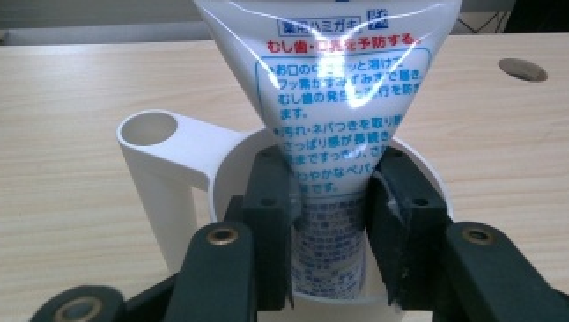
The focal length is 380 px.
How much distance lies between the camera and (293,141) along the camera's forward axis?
86mm

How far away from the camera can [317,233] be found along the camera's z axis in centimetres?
9.4

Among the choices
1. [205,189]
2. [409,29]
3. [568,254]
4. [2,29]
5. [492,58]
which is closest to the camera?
[409,29]

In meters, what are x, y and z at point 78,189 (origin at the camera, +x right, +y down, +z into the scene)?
(-0.131, 0.018, 0.243)

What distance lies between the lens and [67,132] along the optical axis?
0.927ft

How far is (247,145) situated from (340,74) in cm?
5.9

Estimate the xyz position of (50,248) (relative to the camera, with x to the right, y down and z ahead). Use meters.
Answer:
(-0.128, 0.048, 0.211)

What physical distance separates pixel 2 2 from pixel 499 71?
144.3 cm

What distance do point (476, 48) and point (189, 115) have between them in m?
0.33

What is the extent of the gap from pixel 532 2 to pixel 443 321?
5.007 ft

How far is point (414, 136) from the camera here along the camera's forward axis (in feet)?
0.98

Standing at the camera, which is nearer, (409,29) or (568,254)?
(409,29)

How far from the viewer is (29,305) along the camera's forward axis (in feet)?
0.61

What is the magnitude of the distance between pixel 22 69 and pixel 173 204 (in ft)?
0.94

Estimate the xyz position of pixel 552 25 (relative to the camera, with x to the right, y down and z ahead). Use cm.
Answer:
(88.3, -44.7, 122.0)

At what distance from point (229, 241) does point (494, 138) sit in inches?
11.68

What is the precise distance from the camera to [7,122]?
0.29m

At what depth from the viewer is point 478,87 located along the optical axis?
0.36m

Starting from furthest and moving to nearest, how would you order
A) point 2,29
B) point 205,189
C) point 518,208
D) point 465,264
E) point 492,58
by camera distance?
point 2,29 > point 492,58 > point 518,208 > point 205,189 > point 465,264

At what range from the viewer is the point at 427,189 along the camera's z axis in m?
0.08

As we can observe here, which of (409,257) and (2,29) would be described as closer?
(409,257)

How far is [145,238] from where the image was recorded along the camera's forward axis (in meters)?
0.22

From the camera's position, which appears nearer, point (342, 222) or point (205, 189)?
point (342, 222)
